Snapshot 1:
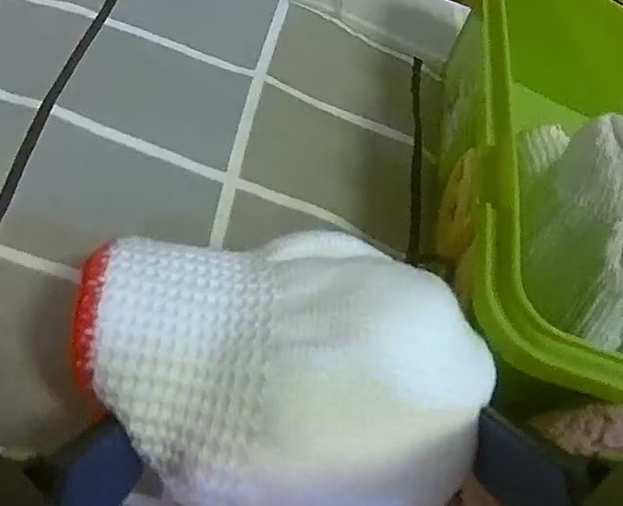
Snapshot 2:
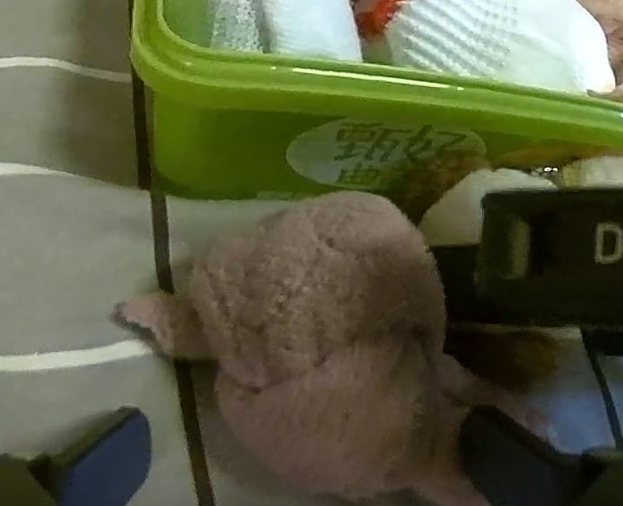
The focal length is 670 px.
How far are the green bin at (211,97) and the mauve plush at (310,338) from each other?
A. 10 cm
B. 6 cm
B
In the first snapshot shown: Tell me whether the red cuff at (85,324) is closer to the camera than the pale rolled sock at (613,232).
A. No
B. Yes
B
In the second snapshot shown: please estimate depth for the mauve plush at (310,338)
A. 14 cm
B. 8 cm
A
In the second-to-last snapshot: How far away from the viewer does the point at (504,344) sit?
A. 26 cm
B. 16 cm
B
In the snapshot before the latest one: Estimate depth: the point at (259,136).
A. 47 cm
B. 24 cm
B
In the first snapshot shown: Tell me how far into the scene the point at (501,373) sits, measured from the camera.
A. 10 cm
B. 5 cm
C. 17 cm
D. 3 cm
C
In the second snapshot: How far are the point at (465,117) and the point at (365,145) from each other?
3 cm
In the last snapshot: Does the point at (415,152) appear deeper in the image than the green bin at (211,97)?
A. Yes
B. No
A
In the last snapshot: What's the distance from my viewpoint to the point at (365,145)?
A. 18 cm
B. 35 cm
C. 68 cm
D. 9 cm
A
